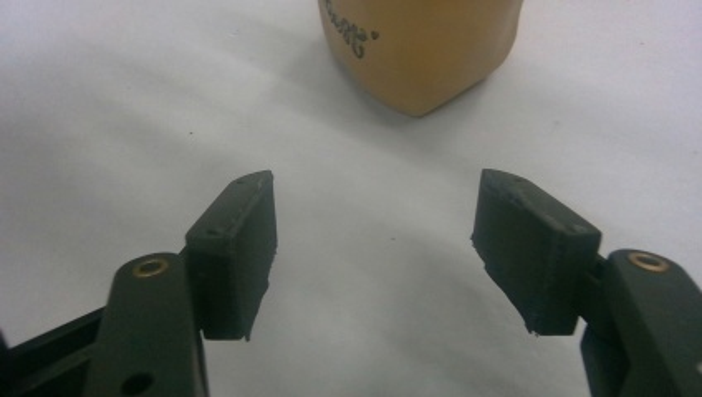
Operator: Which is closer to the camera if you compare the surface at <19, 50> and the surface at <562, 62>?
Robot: The surface at <562, 62>.
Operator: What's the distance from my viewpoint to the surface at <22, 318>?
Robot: ~131 mm.
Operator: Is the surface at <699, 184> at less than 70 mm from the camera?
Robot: No.
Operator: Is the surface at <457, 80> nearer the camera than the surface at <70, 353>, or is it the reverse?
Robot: The surface at <70, 353>.
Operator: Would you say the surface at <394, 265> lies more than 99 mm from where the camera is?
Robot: Yes.
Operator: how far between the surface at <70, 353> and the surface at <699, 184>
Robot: ~191 mm.
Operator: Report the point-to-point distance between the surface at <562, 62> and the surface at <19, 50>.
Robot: ~279 mm.
